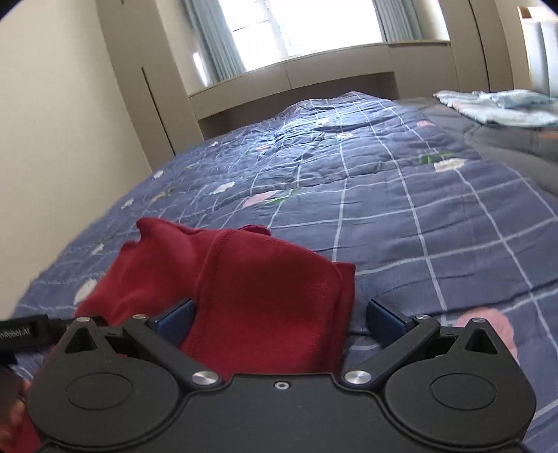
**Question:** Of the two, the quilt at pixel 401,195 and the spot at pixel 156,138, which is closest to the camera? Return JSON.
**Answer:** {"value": "quilt at pixel 401,195"}

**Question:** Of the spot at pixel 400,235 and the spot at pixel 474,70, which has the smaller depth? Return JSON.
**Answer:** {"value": "spot at pixel 400,235"}

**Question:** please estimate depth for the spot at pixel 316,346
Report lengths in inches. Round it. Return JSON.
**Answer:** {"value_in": 4}

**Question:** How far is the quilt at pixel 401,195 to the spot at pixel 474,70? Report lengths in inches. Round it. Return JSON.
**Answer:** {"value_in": 73}

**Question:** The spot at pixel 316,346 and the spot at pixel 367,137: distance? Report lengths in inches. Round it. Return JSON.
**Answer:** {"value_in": 17}

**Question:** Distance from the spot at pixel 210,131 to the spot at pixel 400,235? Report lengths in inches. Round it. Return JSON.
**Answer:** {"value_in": 76}

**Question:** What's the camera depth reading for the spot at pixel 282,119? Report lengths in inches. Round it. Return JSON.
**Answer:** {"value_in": 41}

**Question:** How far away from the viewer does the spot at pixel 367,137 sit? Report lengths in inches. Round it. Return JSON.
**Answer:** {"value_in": 17}

